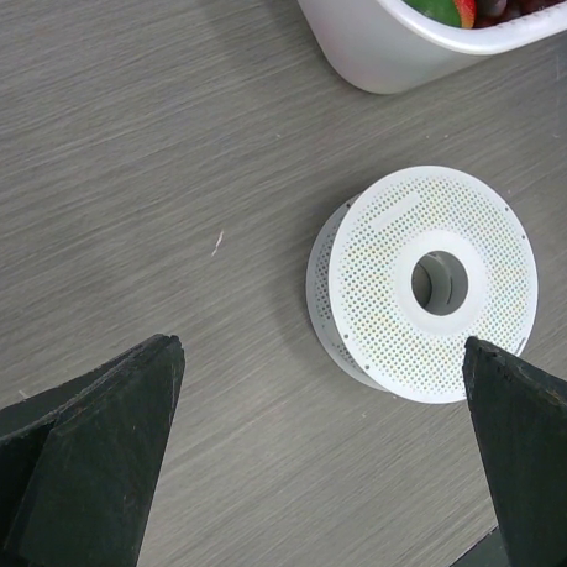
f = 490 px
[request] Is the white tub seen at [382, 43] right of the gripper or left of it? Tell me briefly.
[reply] For the white tub, it's right.
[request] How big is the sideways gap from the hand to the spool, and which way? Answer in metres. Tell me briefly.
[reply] Around 0.102m to the right.
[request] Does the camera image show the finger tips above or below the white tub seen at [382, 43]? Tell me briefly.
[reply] In the camera image, the finger tips are below the white tub seen at [382, 43].
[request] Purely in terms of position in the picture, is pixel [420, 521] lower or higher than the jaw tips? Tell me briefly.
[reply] Pixel [420, 521] is lower in the picture.
